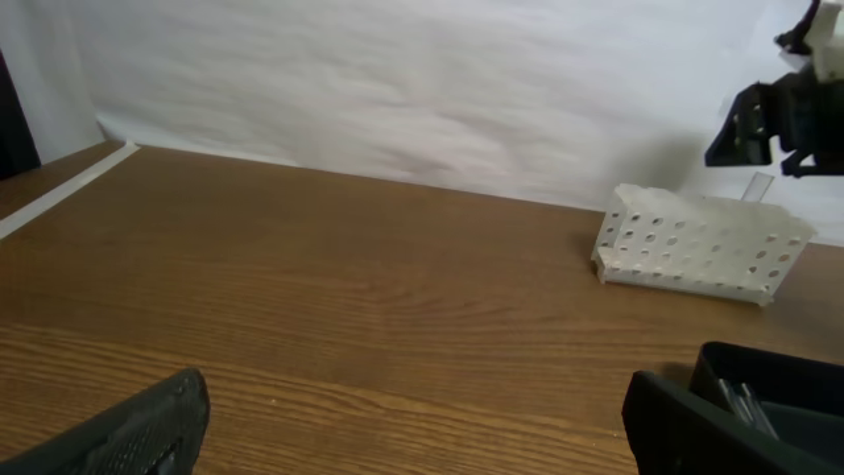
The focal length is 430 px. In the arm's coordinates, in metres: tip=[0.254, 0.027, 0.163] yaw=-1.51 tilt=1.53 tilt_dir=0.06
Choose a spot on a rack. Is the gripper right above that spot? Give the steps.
Rack: pixel (698, 244)
Where the gripper would land: below the image
Error right in the image ~ 0.279 m
Error up in the image ~ 0.325 m
Image right, in the arm's axes = (cos(yaw), sin(yaw)) = (cos(-1.51), sin(-1.51)) = (0.061, -0.998)
Image up, in the arm's axes = (-sin(yaw), cos(yaw)) = (0.998, 0.061)
Move = error right * image right + error up * image up = 0.279 * (0.061, -0.998) + 0.325 * (0.998, 0.061) = (0.341, -0.259) m
New position = tip + move = (0.254, 0.027) + (0.341, -0.259) = (0.595, -0.232) m
Distance to move = sqrt(0.341**2 + (-0.259)**2) = 0.428 m
Lined up (within 0.02 m)? 0.428 >= 0.02, so no
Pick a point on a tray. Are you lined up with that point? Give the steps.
Tray: pixel (778, 383)
Where the gripper would land: below the image
Error right in the image ~ 0.285 m
Error up in the image ~ 0.182 m
Image right, in the arm's axes = (cos(yaw), sin(yaw)) = (cos(-1.51), sin(-1.51)) = (0.061, -0.998)
Image up, in the arm's axes = (-sin(yaw), cos(yaw)) = (0.998, 0.061)
Move = error right * image right + error up * image up = 0.285 * (0.061, -0.998) + 0.182 * (0.998, 0.061) = (0.199, -0.273) m
New position = tip + move = (0.254, 0.027) + (0.199, -0.273) = (0.453, -0.246) m
Distance to move = sqrt(0.199**2 + (-0.273)**2) = 0.338 m
Lined up (within 0.02 m)? 0.338 >= 0.02, so no
